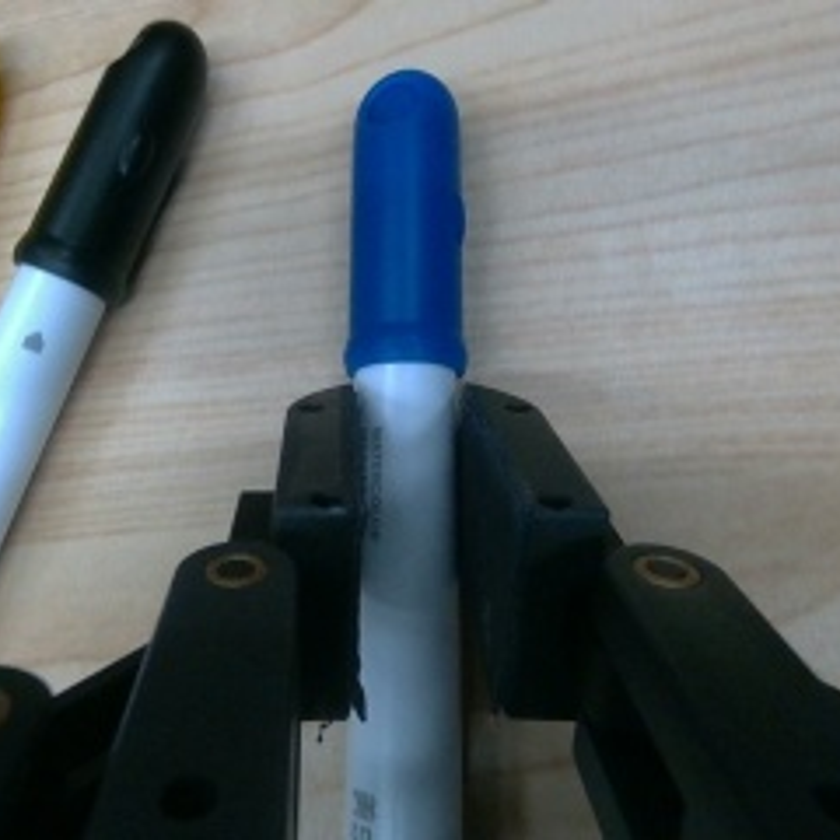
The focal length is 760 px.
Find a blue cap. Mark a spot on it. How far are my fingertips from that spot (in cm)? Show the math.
Where the fingertips would meet: at (391, 464), depth ≈ 11.2 cm
Blue cap: at (407, 190), depth ≈ 9.3 cm
Ahead = object depth − fingertip depth = 9.3 − 11.2 = -1.9 cm
Right of the fingertips ≈ 0.0 cm
Down from the fingertips ≈ -3.4 cm
Distance = √(ahead² + right² + down²) = √((-1.9)² + 0.0² + (-3.4)²) = 3.9 cm
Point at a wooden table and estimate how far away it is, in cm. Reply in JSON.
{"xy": [813, 264], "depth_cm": 11.0}
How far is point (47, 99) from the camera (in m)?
0.140
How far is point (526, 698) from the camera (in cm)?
7.8
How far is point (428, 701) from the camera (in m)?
0.086
